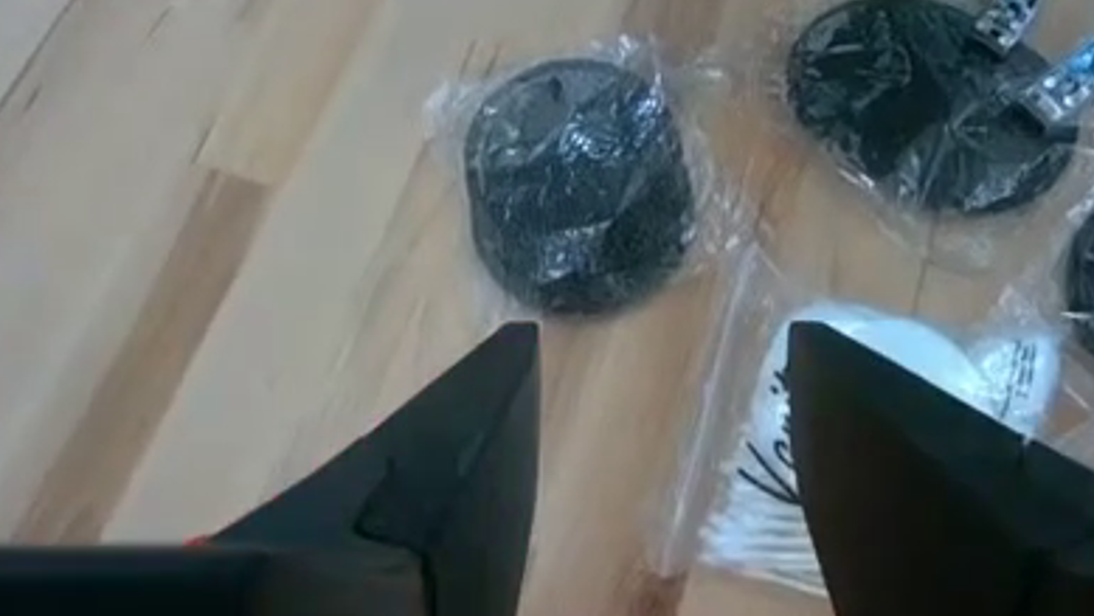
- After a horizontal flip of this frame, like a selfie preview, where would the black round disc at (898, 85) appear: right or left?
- left
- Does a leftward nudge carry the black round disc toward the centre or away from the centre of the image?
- toward the centre
